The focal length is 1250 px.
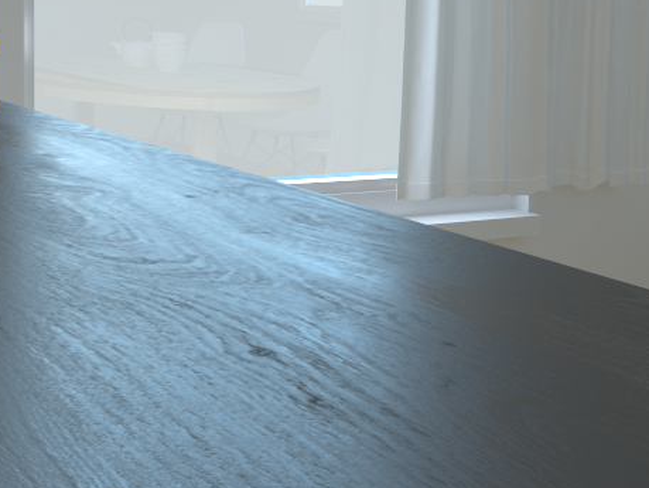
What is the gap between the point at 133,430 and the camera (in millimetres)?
359

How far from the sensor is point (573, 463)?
13.8 inches

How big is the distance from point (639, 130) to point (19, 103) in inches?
62.0

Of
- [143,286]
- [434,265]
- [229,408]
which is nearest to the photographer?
[229,408]

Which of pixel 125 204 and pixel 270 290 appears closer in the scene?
pixel 270 290

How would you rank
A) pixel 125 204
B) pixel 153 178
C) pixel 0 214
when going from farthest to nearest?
1. pixel 153 178
2. pixel 125 204
3. pixel 0 214

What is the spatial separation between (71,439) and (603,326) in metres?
0.23

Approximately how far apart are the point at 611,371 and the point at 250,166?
2.41 m

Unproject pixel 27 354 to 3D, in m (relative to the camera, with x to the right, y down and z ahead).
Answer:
(-0.10, 0.04, 0.43)

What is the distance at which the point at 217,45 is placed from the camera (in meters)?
2.72

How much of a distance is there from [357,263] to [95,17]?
2.08 metres

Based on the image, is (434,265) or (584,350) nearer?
(584,350)

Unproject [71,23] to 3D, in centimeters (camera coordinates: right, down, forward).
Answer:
(-52, -45, 253)

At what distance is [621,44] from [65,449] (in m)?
2.94

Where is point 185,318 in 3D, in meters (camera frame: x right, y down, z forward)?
(-0.05, 0.03, 0.48)

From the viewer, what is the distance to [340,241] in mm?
643

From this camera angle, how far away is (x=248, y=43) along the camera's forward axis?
2756mm

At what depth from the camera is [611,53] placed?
3.06m

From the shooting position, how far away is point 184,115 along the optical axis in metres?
2.71

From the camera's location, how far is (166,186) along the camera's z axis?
797mm

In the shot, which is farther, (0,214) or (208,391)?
(0,214)

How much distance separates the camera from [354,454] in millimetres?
349

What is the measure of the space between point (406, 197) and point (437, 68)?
0.30m
